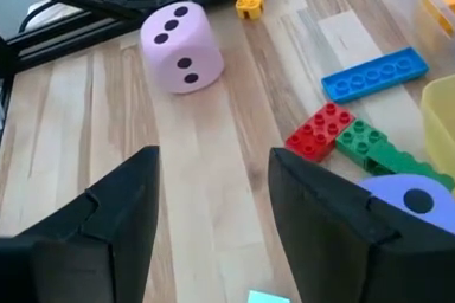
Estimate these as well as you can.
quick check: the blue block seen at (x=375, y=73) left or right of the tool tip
right
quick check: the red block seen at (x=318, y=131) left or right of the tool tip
right
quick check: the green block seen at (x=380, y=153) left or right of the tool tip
right
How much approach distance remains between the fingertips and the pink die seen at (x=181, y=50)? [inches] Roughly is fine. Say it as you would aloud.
twelve inches
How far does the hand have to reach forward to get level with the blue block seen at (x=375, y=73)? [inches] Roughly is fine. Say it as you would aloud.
eleven inches
